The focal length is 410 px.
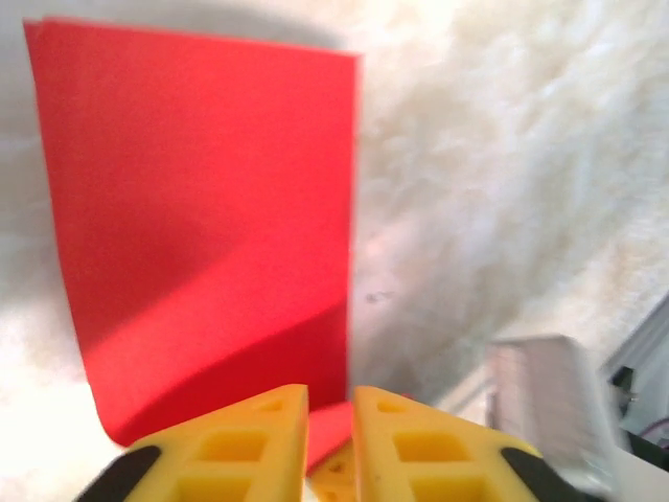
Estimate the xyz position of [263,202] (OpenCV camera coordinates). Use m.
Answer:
(-0.020, -0.016, 0.126)

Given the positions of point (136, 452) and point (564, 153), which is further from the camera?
point (564, 153)

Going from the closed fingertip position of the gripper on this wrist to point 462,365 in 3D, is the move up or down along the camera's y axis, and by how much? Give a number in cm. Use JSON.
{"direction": "down", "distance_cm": 3.0}

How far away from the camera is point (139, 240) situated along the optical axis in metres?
0.106

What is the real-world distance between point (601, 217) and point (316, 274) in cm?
26.6

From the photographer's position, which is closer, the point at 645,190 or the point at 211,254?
the point at 211,254

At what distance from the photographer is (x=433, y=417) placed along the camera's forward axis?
2.91 inches

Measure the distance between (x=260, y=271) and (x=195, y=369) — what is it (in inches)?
1.40

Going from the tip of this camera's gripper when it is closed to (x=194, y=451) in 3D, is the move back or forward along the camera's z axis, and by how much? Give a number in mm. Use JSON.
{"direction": "back", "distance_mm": 30}

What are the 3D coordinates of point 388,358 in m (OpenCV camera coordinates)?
(0.029, 0.050, 0.197)

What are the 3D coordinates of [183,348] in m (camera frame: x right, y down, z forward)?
(-0.042, 0.028, 0.121)

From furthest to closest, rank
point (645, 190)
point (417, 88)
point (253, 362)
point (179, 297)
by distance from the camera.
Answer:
point (645, 190) > point (417, 88) > point (253, 362) > point (179, 297)

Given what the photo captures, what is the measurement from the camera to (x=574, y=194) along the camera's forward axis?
270 mm

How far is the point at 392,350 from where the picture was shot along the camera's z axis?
0.197 metres

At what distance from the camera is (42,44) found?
9.1cm

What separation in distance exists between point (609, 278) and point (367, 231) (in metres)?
0.291

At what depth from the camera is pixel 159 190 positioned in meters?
0.107

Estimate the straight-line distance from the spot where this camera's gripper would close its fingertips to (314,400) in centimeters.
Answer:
7.6

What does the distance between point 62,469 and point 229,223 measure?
0.087 metres

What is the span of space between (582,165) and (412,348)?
17.4 cm

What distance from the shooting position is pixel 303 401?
3.30 inches

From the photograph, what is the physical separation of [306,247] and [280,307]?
0.89 inches

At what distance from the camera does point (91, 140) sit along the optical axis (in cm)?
9.7

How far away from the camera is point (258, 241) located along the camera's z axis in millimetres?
129

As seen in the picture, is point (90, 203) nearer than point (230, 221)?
Yes

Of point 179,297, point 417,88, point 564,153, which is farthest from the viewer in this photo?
point 564,153

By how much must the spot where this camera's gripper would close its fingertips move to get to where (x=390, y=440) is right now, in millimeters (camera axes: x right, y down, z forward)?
(9, -4, -27)
